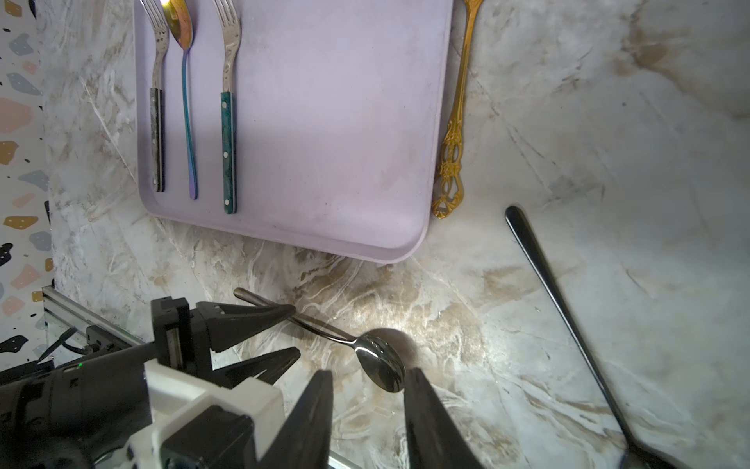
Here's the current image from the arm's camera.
Imagine a barrier running down the left edge of the frame. Which would be nearer to it sideways, the black spoon at pixel (639, 453) or the teal handle at pixel (227, 98)?
[A] the teal handle
[B] the black spoon
[A] the teal handle
Stitching this image onto the left end of a panorama, would the black spoon at pixel (639, 453) sit nearer the stitch line than the far edge?
[A] yes
[B] no
[A] yes
To narrow the gap between the gold fork at pixel (449, 197) and the teal handle at pixel (227, 98) by nudging only the teal handle at pixel (227, 98), which side of the teal handle at pixel (227, 98) do you touch, right or left, in the camera's view?
[A] right
[B] left
[B] left
Viewing the camera frame through a mirror by mistake, on which side of the gripper would the gold fork at pixel (449, 197) seem to be, right or left?
[A] right
[B] left
[B] left
